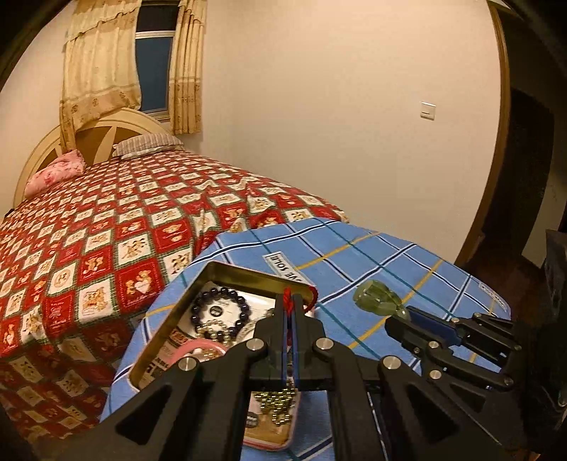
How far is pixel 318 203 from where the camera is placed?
68.1 cm

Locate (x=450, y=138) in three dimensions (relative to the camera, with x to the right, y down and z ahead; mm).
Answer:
(904, -586, 838)

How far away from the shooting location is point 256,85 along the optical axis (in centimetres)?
171.3

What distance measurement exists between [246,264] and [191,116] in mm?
2102

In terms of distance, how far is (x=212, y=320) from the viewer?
0.230m

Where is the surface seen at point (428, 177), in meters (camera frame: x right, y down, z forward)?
(0.831, -0.390, 1.027)

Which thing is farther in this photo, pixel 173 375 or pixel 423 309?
pixel 423 309

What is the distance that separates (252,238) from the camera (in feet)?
1.317

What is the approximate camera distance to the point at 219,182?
2.478 feet

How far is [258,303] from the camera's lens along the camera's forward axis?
0.936 ft

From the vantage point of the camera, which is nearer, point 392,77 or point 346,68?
point 392,77

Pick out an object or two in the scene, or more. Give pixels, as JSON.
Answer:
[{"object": "red cord", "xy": [289, 300]}]

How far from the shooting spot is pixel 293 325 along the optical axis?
0.097 m

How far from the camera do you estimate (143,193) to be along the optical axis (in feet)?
2.173

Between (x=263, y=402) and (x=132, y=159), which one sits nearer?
(x=263, y=402)

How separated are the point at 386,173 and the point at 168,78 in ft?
7.109

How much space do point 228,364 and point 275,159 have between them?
79.20 inches

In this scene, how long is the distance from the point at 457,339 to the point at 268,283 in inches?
9.10
